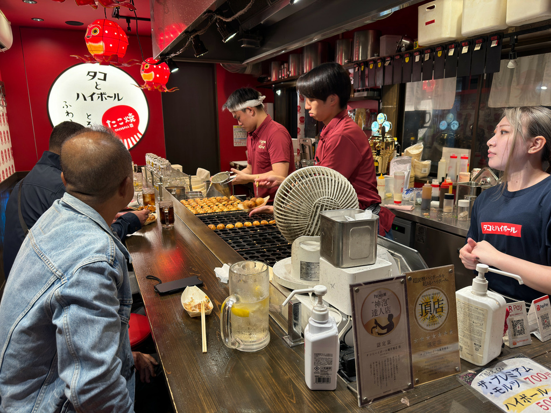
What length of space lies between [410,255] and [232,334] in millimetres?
597

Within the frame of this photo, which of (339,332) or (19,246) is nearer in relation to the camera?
(339,332)

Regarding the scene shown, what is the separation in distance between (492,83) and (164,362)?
3.55 m

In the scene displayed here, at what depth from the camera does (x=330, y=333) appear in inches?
31.8

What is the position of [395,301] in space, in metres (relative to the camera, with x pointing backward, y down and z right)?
(-0.82, 0.22, 0.27)

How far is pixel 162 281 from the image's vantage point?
1512 mm

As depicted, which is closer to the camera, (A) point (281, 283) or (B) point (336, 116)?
(A) point (281, 283)

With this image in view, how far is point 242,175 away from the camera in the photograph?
316 cm

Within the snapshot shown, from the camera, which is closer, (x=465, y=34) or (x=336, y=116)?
(x=336, y=116)

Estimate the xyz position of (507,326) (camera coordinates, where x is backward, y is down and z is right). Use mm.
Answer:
(-995, 330, 639)

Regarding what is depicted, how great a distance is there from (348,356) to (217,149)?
6806 mm

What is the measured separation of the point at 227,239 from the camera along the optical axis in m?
2.05

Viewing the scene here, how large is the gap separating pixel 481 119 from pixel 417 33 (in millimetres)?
1209

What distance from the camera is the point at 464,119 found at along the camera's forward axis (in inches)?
142

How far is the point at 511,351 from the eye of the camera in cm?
98

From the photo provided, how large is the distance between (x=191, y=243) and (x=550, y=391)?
1614mm

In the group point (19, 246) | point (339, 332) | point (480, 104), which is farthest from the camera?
point (480, 104)

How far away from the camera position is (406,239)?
3.19m

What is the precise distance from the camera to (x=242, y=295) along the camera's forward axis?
1.02 metres

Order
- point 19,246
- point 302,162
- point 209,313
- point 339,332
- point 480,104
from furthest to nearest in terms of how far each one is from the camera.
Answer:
point 302,162, point 480,104, point 19,246, point 209,313, point 339,332

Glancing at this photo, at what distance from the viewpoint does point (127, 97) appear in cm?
661

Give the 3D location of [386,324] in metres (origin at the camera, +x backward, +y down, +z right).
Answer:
(-0.81, 0.26, 0.25)

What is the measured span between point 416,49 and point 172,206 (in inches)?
104
